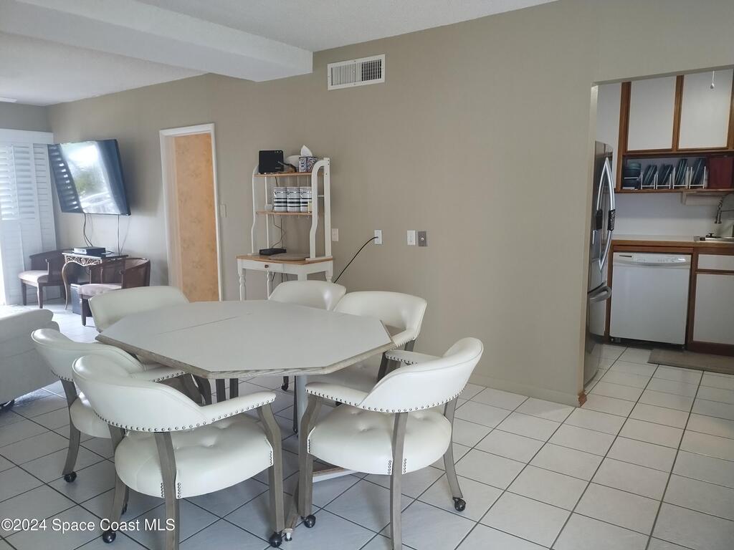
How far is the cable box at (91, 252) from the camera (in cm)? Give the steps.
Edges: (72, 249), (106, 252)
Actual size ≈ 42.6 cm
Size in the image = √((106 - 72)² + (252 - 249)²) = 34 px
Focal length ≈ 530 px
Depth = focal length × actual size / size in the image = 530 × 42.6 / 34 = 664.1 cm
